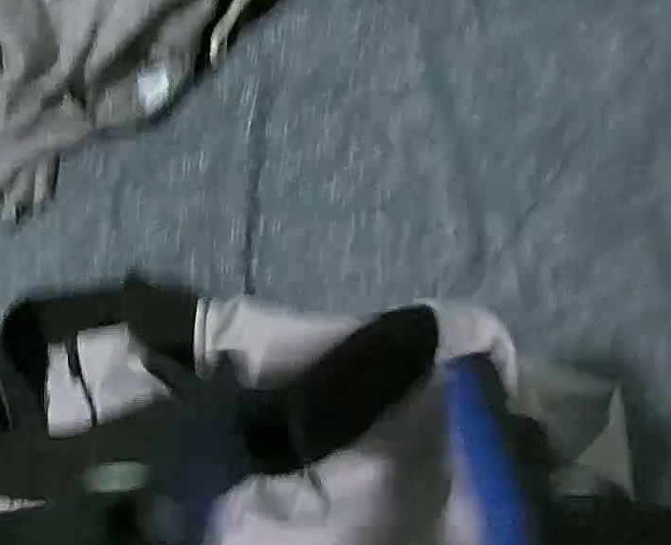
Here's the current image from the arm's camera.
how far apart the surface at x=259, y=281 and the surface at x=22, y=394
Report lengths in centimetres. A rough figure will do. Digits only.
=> 17
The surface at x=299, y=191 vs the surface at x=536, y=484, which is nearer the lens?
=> surface at x=536, y=484
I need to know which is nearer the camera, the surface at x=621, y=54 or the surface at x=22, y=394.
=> surface at x=621, y=54
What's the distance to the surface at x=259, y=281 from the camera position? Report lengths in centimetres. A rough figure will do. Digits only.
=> 28
